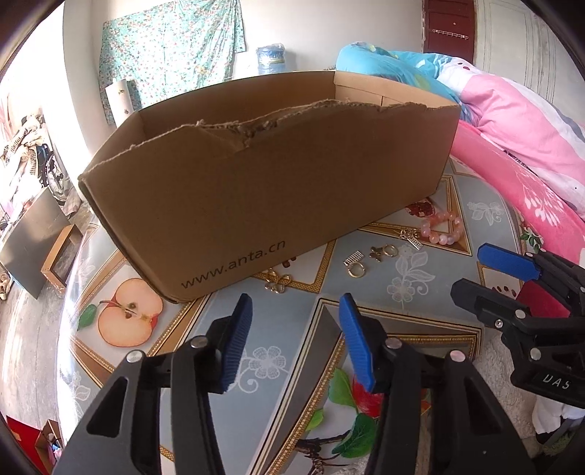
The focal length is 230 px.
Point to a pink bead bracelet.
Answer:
(441, 230)

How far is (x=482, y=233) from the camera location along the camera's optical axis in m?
0.18

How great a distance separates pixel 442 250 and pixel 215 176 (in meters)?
0.19

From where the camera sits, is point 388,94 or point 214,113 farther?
point 214,113

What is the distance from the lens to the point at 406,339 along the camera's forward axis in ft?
0.41

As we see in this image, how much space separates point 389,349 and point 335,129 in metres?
0.11

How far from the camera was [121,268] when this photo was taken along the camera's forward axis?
6.60 inches

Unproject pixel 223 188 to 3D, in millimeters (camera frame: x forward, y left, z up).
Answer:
(103, 34, 28)

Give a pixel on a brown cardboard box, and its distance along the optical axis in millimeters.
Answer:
(277,190), 120 millimeters

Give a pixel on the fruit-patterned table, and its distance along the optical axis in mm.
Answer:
[277, 350], 126 mm

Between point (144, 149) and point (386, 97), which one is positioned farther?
point (386, 97)

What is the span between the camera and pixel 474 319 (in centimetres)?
12.4

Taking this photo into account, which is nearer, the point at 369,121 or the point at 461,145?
the point at 369,121

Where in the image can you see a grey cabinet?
(33, 234)

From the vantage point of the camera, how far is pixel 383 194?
0.17 meters

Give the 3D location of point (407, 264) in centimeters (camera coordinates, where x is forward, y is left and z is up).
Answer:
(16.4, -9.2, -1.5)

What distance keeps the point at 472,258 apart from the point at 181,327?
252mm

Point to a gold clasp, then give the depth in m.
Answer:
(277, 283), 0.158 m

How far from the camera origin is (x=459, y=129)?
0.33 metres

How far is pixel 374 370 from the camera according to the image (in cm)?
6.6

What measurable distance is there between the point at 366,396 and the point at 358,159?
144 mm

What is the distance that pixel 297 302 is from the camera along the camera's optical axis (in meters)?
0.15
